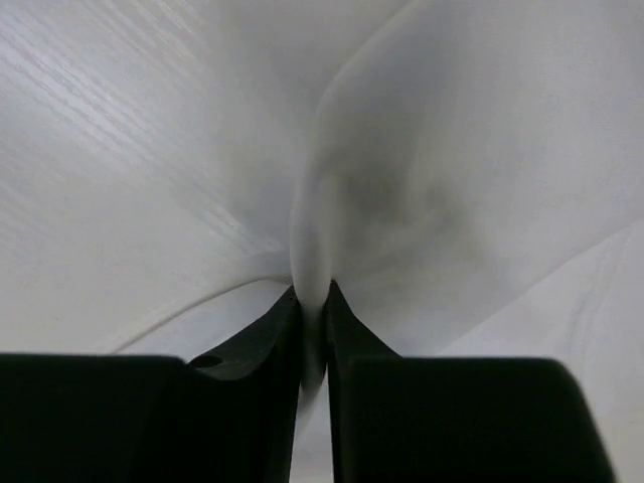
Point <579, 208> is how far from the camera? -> 162 mm
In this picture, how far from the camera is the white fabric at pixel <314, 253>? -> 153 mm
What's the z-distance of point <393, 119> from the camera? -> 130 mm
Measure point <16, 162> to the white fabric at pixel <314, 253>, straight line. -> 103 mm
